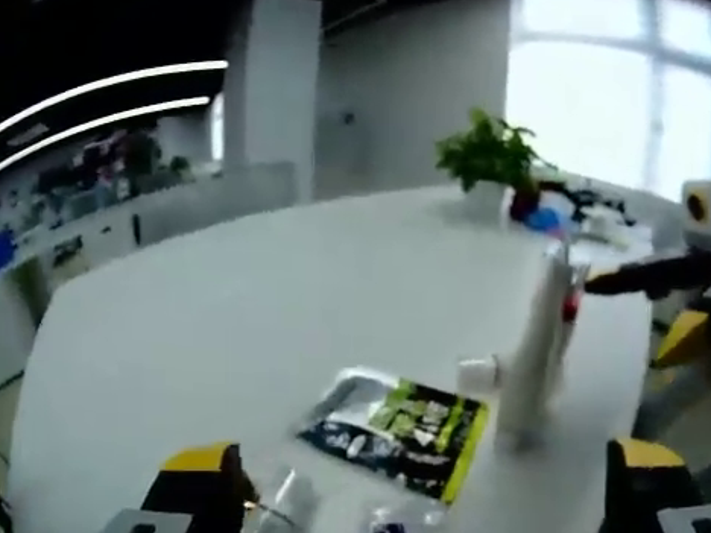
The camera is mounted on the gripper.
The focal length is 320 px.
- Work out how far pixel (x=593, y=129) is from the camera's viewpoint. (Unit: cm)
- 161.1 cm
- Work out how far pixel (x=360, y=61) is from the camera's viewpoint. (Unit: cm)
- 277.5 cm
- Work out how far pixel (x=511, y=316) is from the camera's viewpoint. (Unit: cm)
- 42.8 cm
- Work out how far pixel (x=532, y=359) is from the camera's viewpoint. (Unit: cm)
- 18.2 cm
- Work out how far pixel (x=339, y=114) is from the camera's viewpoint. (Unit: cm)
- 312.9 cm
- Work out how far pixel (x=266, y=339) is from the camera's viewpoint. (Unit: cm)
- 40.3 cm
